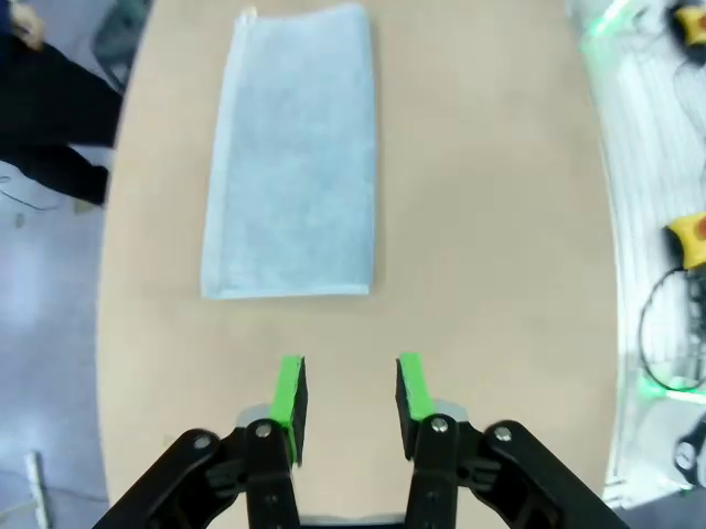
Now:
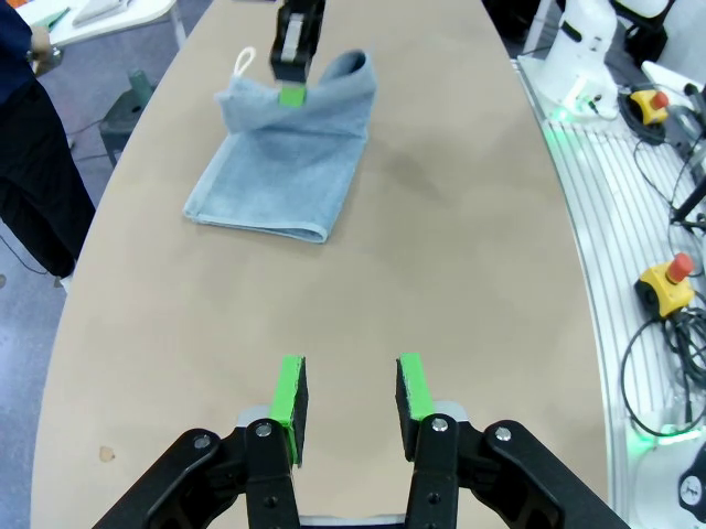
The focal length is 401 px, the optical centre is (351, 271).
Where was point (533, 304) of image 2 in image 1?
[563, 279]
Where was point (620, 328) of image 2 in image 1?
[644, 273]
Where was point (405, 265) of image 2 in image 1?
[438, 239]
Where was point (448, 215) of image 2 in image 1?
[483, 179]
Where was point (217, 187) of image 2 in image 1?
[232, 156]
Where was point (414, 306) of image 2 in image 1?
[447, 285]
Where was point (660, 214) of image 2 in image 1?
[695, 148]
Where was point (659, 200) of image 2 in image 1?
[694, 132]
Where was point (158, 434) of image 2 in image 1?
[213, 420]
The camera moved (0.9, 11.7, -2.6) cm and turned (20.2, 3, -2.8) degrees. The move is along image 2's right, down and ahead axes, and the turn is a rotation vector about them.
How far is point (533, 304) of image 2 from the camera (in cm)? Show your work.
Match in image 1: (563, 279)
Lens distortion: too large to triangulate
Depth by eye ≈ 39.0 cm
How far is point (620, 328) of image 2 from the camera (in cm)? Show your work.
Match in image 1: (644, 273)
Lens distortion: too large to triangulate
Depth by eye ≈ 52.2 cm
